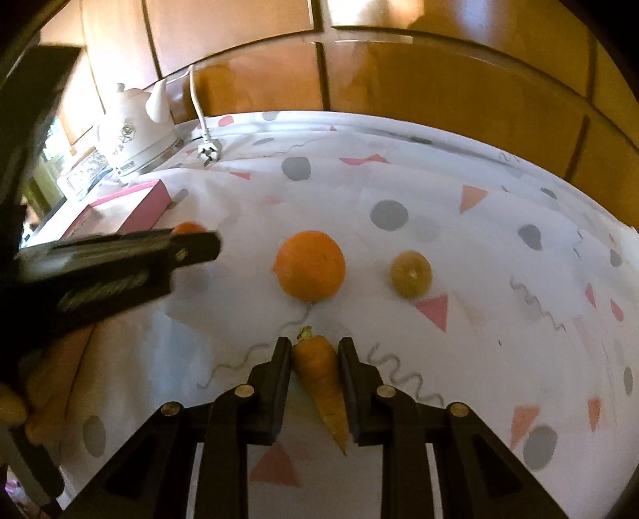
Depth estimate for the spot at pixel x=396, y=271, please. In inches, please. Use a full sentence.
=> The spot at pixel x=396, y=271 sits 5.4 in from the camera.
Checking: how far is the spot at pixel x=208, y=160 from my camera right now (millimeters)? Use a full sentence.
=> The distance between the lens and the spot at pixel x=208, y=160 is 285 mm.
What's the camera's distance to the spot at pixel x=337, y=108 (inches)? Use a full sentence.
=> Measured from the camera, the spot at pixel x=337, y=108 is 11.7 in away.
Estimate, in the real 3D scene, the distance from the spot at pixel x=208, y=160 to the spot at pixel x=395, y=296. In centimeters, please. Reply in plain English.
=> Straight-line distance, the spot at pixel x=208, y=160 to the spot at pixel x=395, y=296: 29.4 cm.
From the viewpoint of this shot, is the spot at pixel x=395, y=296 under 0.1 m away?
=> No.
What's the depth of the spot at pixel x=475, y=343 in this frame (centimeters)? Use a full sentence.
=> The depth of the spot at pixel x=475, y=343 is 11.8 cm.
